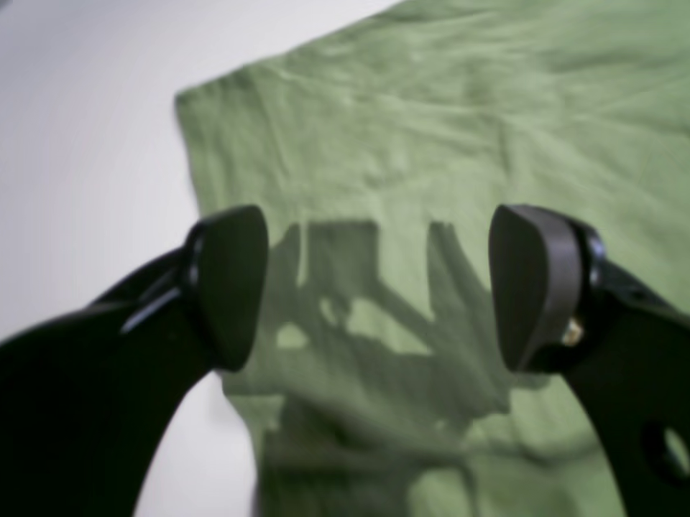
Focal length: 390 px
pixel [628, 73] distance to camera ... 184 millimetres
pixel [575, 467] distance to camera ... 168 millimetres
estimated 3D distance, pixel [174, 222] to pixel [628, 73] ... 262 millimetres
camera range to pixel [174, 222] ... 244 millimetres
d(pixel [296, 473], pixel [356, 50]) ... 236 millimetres
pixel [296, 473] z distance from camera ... 208 millimetres
